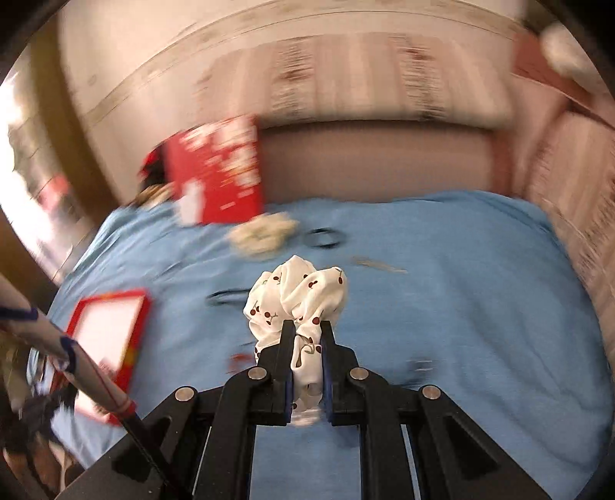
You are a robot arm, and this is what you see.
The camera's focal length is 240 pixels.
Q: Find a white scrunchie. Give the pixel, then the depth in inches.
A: (298,295), 4.7 inches
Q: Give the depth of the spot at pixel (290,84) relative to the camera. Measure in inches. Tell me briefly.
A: Depth: 15.3 inches.
